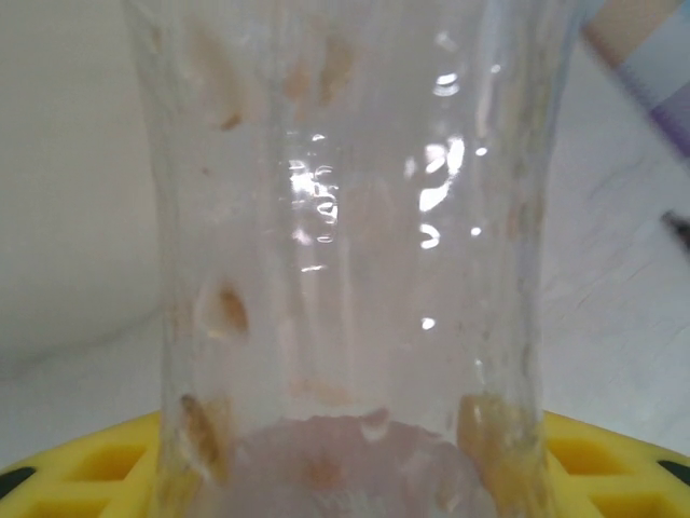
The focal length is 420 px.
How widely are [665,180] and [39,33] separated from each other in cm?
67.4

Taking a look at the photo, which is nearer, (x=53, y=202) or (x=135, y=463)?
(x=135, y=463)

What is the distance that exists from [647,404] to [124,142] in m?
0.480

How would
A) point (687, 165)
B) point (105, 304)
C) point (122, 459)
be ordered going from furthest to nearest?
point (687, 165) > point (105, 304) > point (122, 459)

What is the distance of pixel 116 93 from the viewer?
1.136 ft

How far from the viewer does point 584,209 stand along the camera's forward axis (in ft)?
1.459

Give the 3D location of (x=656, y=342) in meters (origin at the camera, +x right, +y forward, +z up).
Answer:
(0.295, 0.390, -0.076)

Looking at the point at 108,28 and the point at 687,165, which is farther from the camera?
the point at 687,165

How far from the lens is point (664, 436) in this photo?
0.346 metres

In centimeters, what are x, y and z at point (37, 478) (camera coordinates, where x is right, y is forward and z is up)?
(-4.3, 6.0, -3.1)

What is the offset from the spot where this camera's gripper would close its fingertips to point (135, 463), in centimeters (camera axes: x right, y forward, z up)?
(-3.5, -2.2, 0.1)

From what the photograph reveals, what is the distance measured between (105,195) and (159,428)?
0.277 m

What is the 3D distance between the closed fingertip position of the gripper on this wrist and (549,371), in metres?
0.308

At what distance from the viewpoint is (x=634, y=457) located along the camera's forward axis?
68mm

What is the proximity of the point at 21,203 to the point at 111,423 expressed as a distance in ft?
0.536

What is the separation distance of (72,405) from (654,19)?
0.816 m

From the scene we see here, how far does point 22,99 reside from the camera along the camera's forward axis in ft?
1.049

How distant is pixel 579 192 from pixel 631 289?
114 millimetres

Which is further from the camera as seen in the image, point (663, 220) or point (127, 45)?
point (663, 220)

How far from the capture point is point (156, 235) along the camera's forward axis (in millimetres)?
302

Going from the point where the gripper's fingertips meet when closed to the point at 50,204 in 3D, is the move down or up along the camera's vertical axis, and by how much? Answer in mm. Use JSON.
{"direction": "up", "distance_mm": 74}

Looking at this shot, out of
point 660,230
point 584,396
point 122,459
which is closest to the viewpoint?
point 122,459

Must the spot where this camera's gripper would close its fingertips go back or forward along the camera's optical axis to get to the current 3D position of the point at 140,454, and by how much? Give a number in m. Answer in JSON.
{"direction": "back", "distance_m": 0.023}

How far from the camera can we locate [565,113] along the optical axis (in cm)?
51.3

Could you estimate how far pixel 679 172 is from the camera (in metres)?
0.528

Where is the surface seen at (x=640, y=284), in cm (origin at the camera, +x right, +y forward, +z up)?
(30.2, 41.8, -2.4)

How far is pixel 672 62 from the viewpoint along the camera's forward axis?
1.940 feet
